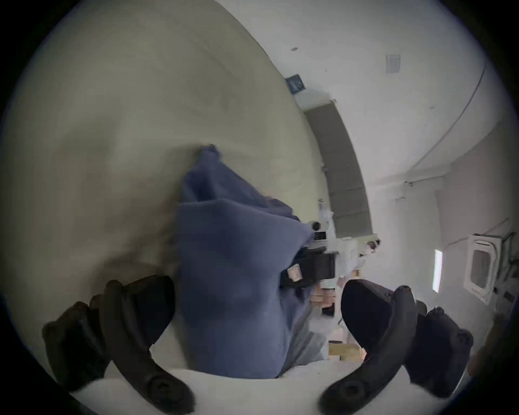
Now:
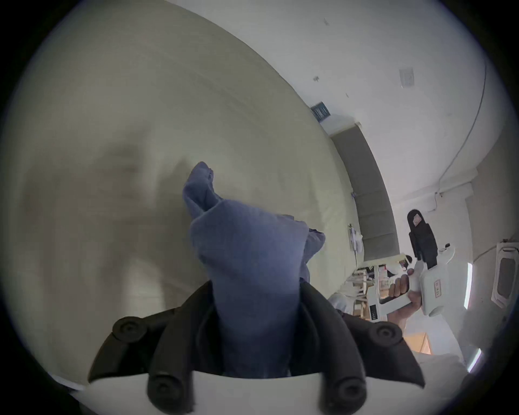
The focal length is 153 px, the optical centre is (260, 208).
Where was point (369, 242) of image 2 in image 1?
[340, 219]
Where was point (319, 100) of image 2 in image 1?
[295, 72]
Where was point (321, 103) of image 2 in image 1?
[297, 75]
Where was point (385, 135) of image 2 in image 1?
[361, 118]
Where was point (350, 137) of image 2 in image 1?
[325, 113]
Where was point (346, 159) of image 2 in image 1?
[318, 134]
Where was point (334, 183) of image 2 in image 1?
[304, 150]
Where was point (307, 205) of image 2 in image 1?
[265, 148]
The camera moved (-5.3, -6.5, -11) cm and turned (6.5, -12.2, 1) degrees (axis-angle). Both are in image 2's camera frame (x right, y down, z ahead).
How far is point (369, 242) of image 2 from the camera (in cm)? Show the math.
Match in image 1: (340, 219)
Lens distortion: too large to triangulate
Depth by eye ≈ 89.1 cm
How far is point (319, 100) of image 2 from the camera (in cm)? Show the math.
Match in image 1: (295, 72)
Lens distortion: too large to triangulate
Depth by eye ≈ 94.6 cm
